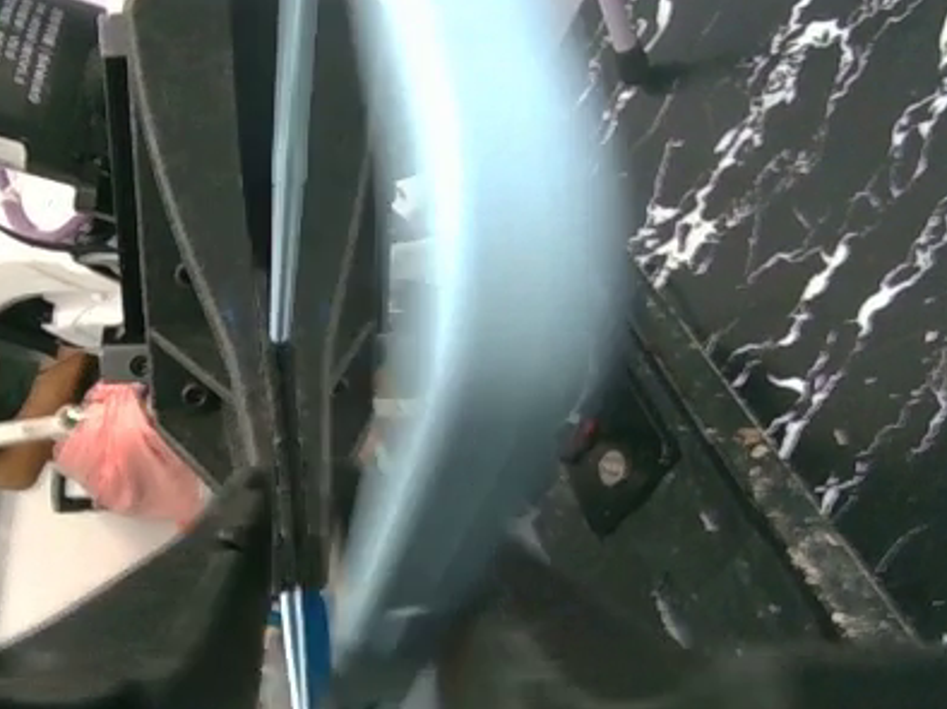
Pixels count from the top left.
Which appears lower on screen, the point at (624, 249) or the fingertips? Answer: The fingertips.
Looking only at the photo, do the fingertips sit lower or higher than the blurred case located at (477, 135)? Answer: Lower.
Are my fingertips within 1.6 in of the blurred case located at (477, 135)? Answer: No.
